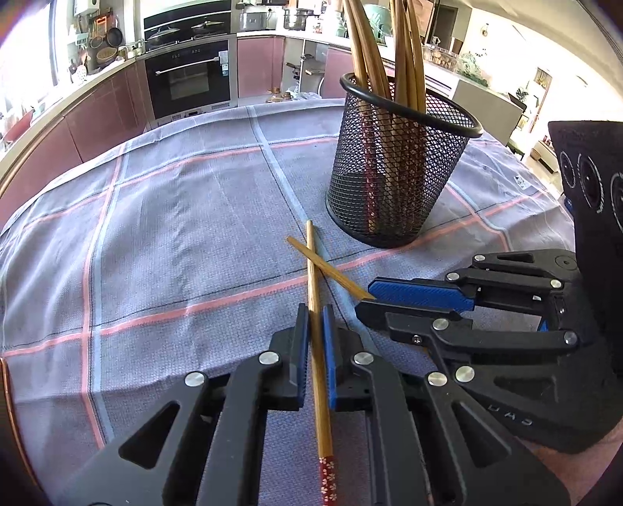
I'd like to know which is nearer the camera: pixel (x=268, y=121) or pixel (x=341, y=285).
Pixel (x=341, y=285) is closest.
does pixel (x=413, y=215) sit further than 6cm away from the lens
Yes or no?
Yes.
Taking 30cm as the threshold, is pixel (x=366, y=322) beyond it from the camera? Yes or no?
No.
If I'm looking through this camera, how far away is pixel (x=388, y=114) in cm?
The depth is 9.5cm.
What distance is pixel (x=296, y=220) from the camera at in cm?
Pixel (x=296, y=220) sits about 16.6cm away.
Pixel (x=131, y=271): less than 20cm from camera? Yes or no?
Yes.
